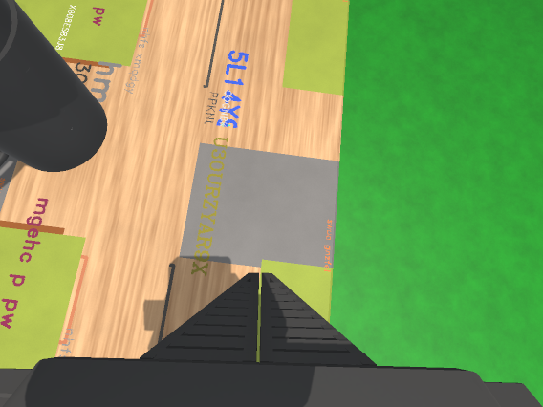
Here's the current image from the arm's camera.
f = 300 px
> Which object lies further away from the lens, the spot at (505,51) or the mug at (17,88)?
Looks like the spot at (505,51).
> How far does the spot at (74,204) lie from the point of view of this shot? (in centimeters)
24.8 centimeters or so.
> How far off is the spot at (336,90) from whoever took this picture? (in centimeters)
Maybe 29.6 centimeters.
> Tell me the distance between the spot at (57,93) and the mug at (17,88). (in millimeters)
About 29 millimeters apart.
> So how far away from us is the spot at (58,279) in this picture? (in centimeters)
Depth: 23.2 centimeters.
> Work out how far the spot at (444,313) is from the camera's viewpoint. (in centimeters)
That's 88.9 centimeters.
